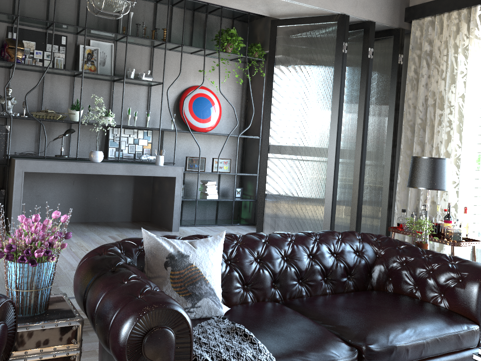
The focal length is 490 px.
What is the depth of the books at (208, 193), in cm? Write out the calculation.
Endpoints: (200, 193), (217, 193)
Real size ≈ 26.9 cm
Size in pixels = 217 - 200 = 17 px
Depth = focal length * real size / size in pixels = 490 * 26.9 / 17 = 775.4 cm
